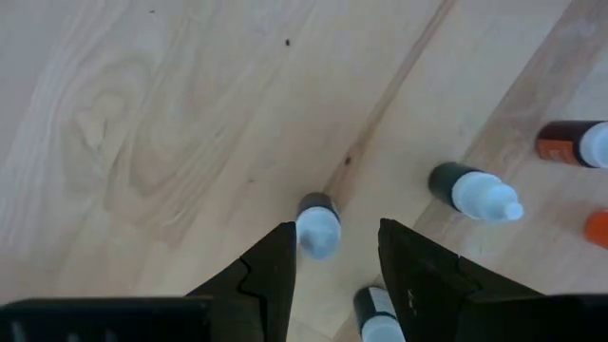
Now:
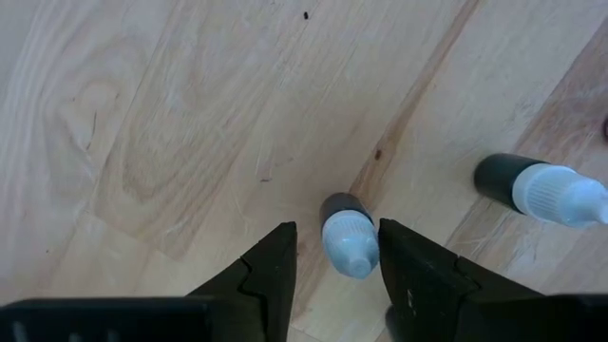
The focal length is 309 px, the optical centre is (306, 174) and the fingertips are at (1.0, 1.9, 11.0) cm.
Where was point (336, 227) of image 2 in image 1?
[307, 220]
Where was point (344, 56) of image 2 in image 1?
[320, 76]
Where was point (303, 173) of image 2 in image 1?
[284, 175]
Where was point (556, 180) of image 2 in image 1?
[479, 186]
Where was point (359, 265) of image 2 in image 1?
[321, 250]
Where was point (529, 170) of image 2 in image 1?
[464, 177]
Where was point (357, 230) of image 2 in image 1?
[324, 223]
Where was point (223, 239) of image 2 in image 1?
[215, 230]
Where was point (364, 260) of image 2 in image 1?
[325, 247]
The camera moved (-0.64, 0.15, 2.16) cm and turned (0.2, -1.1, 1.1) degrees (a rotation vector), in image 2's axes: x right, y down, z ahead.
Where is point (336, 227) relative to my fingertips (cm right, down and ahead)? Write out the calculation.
Match in image 1: (307, 220)
Lens distortion: small
Corrected for the turn = (307, 220) rotated by (-0.2, 1.1, -1.1) degrees = (314, 221)
Shift in x = 314 - 336 = -22 px
Pixels from centre = 314 - 306 = 8 px
Depth = (focal length × move right - pixels from centre × move ahead) / shift = (309 × (-0.64) - 8 × 2.16) / (-22) = (-197.76 - 17.28) / (-22) = -215.04 / (-22) = 9.8 cm
Right of the camera = (x - centre x) × depth / focal length = (336 - 306) × 9.8 / 309 = 1.0 cm
Down from the camera = (y - centre y) × depth / focal length = (227 - 174) × 9.8 / 309 = 1.7 cm
From the fingertips = (right, down, depth) - fingertips = (1.0, 1.7, 9.8) - (1.0, 1.9, 11.0) = (0.0, -0.2, -1.2) cm
Between the fingers? yes
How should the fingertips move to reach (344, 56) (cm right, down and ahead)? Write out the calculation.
Match in image 1: (320, 76)
Lens distortion: small
Corrected for the turn = (320, 76) rotated by (-0.2, 1.1, -1.1) degrees = (324, 77)
Shift in y = 77 - 56 = 21 px
Pixels from centre = 77 - 174 = -97 px
Depth = (focal length × move down - pixels from centre × move ahead) / shift = (309 × 0.15 - (-97) × 2.16) / 21 = (46.35 - (-209.52)) / 21 = 255.87 / 21 = 12.2 cm
Right of the camera = (x - centre x) × depth / focal length = (344 - 306) × 12.2 / 309 = 1.5 cm
Down from the camera = (y - centre y) × depth / focal length = (56 - 174) × 12.2 / 309 = -4.7 cm
From the fingertips = (right, down, depth) - fingertips = (1.5, -4.7, 12.2) - (1.0, 1.9, 11.0) = (0.5, -6.6, 1.2) cm
Between the fingers? no
